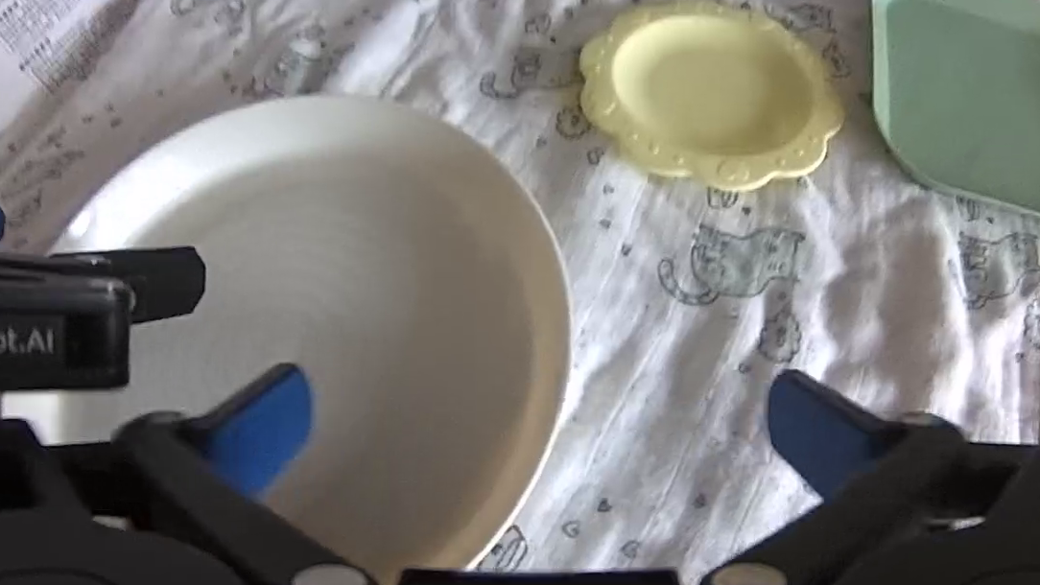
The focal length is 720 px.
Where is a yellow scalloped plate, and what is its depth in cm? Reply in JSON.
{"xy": [714, 95], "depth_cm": 26.1}
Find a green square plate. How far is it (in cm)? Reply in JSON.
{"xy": [1002, 99], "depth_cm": 25.9}
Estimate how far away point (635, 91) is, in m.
0.260
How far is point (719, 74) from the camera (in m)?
0.268
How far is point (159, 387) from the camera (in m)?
0.200
